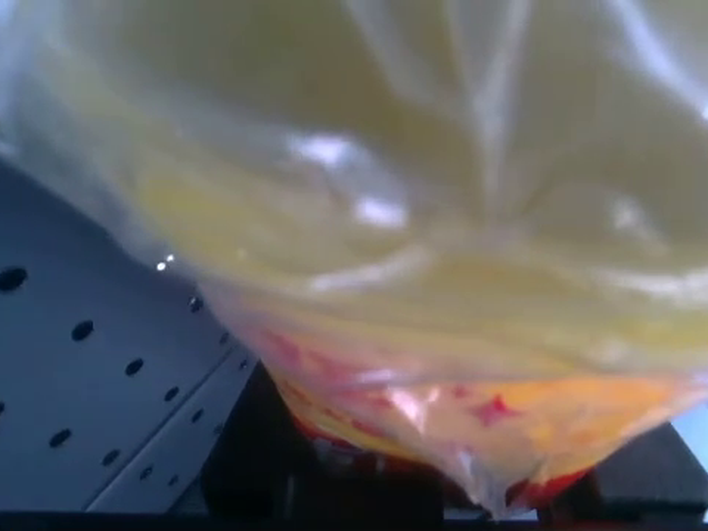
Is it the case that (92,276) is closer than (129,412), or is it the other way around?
(92,276)

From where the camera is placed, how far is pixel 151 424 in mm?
161

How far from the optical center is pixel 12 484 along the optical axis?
12.8 cm

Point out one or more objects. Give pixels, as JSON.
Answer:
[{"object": "wrapped lid", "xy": [508, 221]}]

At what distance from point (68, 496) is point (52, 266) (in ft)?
0.27

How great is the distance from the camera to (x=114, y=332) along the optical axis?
0.426 ft

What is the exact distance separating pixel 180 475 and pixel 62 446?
0.218 feet

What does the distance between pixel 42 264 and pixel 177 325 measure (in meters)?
0.05

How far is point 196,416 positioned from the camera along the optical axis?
182mm

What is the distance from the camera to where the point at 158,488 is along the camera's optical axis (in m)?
0.18

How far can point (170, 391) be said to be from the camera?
0.535 feet

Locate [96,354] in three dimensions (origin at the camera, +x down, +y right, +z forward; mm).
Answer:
(23, -65, 129)

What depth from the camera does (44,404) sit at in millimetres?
124

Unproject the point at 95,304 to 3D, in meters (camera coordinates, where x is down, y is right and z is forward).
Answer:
(0.009, -0.062, 0.121)

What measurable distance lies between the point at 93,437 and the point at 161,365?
2.6cm

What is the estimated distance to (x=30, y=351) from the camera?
113 millimetres
